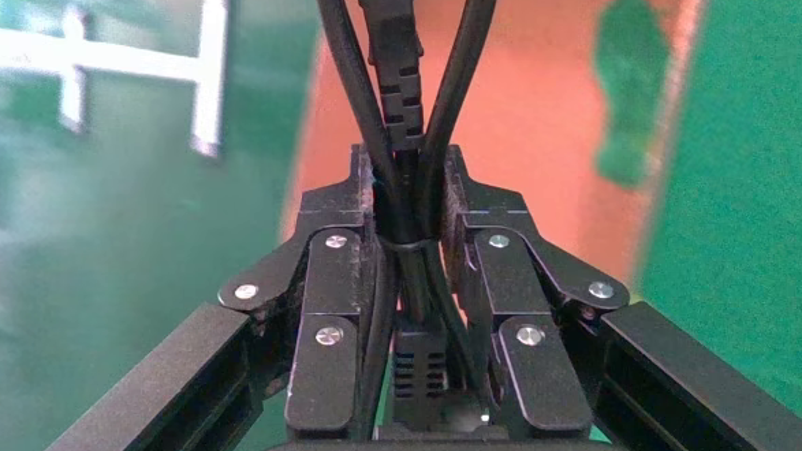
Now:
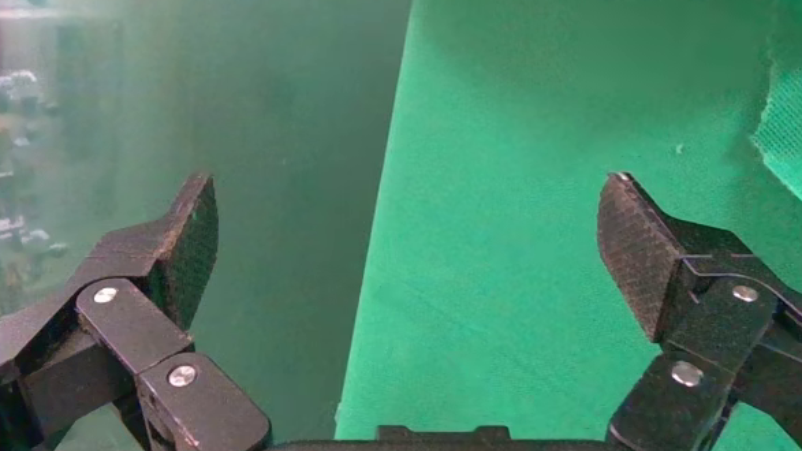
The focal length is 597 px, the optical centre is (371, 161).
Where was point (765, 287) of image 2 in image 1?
on the gripper
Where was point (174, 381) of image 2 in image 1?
on the gripper
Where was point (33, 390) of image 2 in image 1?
on the gripper
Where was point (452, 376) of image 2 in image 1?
out of view
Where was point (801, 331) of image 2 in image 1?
on the gripper
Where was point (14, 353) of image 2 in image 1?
on the gripper
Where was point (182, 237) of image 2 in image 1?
on the gripper
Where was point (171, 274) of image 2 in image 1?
on the gripper
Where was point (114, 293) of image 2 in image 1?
on the gripper
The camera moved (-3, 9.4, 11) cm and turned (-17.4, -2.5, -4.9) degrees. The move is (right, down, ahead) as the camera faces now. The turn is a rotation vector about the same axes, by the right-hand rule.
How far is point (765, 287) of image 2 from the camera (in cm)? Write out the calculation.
Same point in image 1: it moves with the camera, so can't triangulate
Depth ≈ 10.7 cm
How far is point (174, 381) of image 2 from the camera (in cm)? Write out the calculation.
Same point in image 1: it moves with the camera, so can't triangulate
Depth ≈ 8.5 cm
